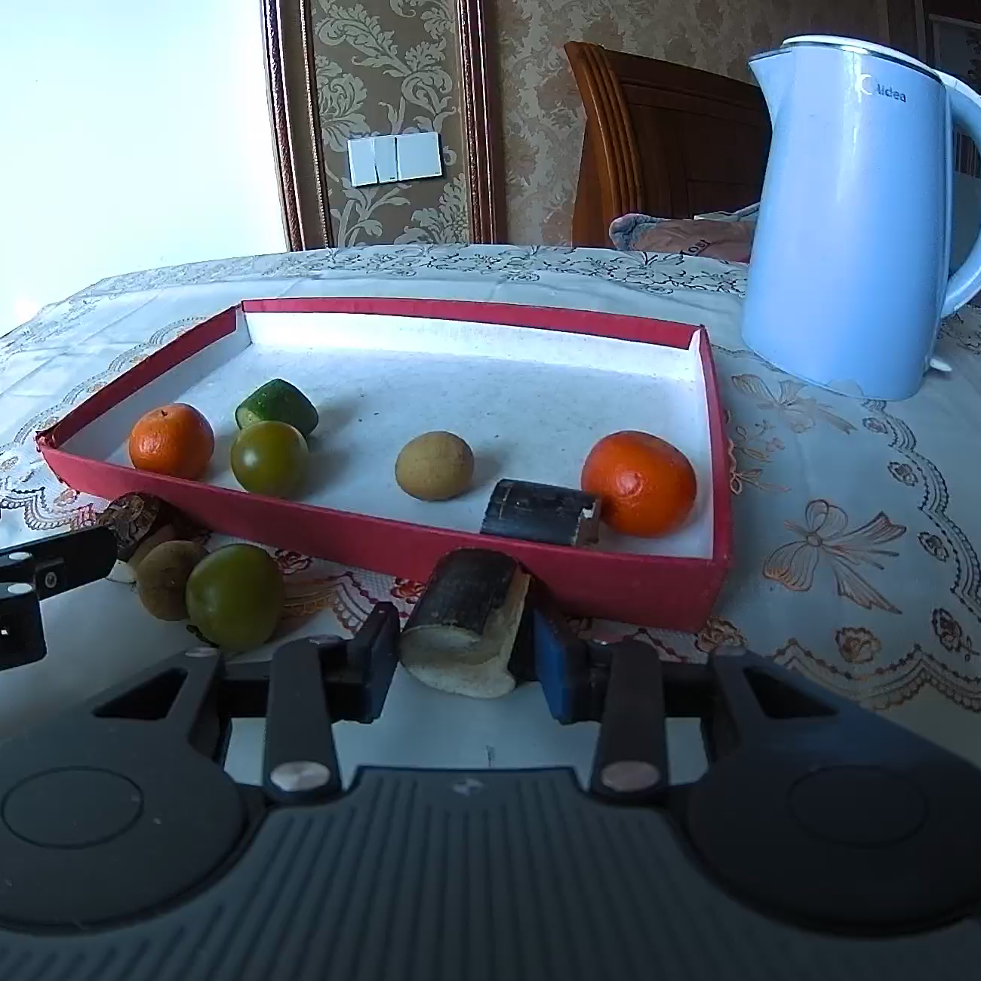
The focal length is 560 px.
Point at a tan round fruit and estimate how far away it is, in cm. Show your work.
Pixel: (434, 468)
Edge pixels: (395, 465), (472, 465)
Size in pixels = 472 − 395 = 77 px
Physical size ≈ 3.0 cm
Depth = focal length × physical size / size in pixels = 560 × 3.0 / 77 = 21.8 cm
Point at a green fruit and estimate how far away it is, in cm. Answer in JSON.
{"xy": [232, 591], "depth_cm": 16.1}
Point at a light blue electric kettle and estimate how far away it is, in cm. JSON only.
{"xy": [849, 287], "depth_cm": 27.2}
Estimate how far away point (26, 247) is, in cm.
71.7
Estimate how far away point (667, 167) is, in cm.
108.4
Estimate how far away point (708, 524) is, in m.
0.20
